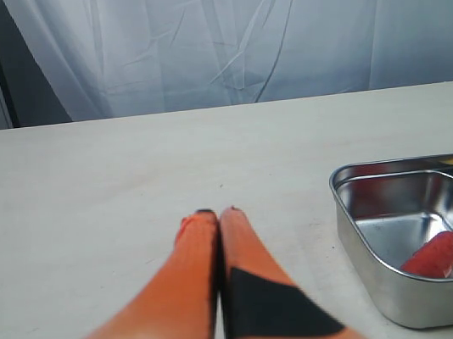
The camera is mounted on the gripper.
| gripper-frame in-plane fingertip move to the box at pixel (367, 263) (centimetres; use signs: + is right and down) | [12, 14] |
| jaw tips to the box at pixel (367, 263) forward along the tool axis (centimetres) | 17 |
